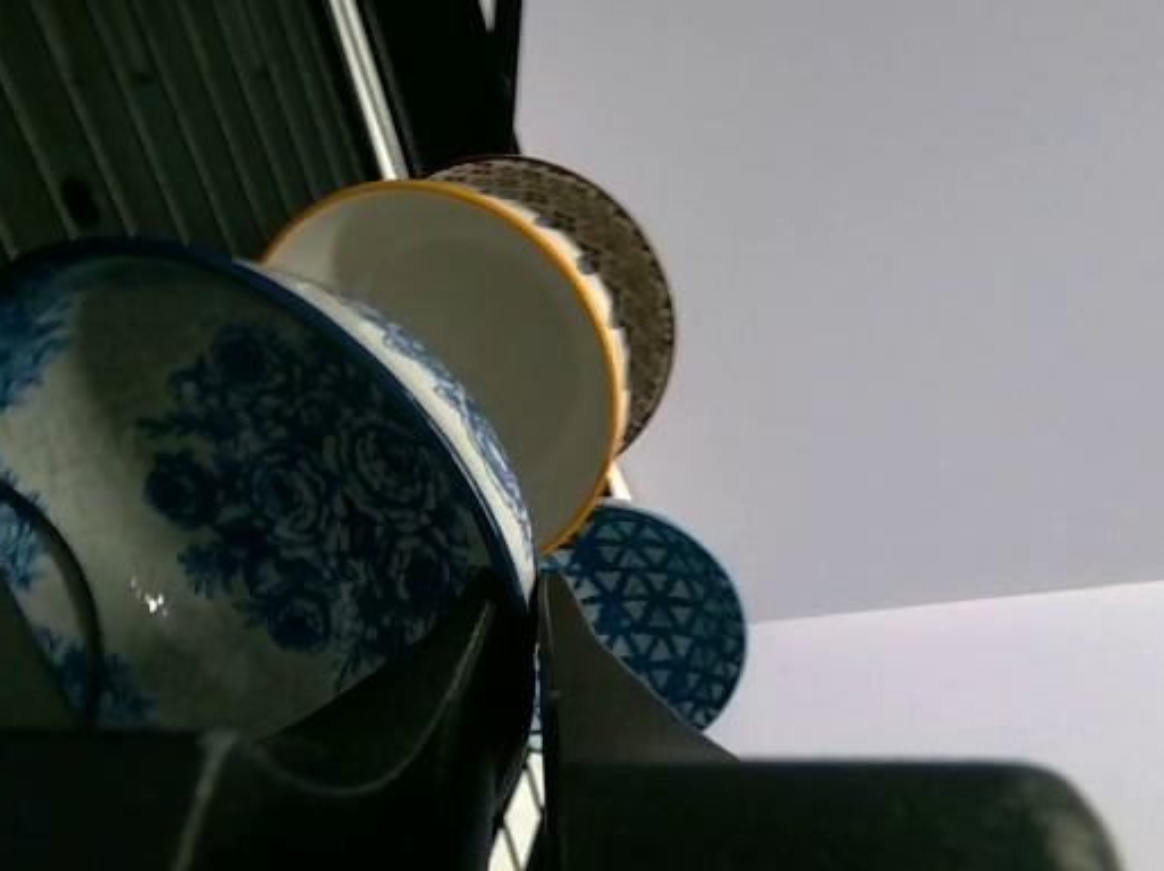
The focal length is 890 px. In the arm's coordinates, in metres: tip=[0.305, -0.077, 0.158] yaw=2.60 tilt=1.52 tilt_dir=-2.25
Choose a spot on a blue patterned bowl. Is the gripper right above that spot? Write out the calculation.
Blue patterned bowl: at (273, 488)
Spot straight below the gripper: (89, 643)
Offset right in the picture ≈ -0.002 m
Offset up in the picture ≈ 0.028 m
Picture right, in the arm's axes = (cos(yaw), sin(yaw)) = (cos(2.60), sin(2.60)) = (-0.857, 0.516)
Picture up, in the arm's axes = (-sin(yaw), cos(yaw)) = (-0.516, -0.857)
Move = offset right × picture right + offset up × picture up = -0.002 × (-0.857, 0.516) + 0.028 × (-0.516, -0.857) = (-0.013, -0.025) m
Target = tip + move = (0.305, -0.077) + (-0.013, -0.025) = (0.292, -0.102) m
Distance to move = √((-0.013)² + (-0.025)²) = 0.028 m
Lined up (within 0.02 m)? 0.028 ≥ 0.02, so no
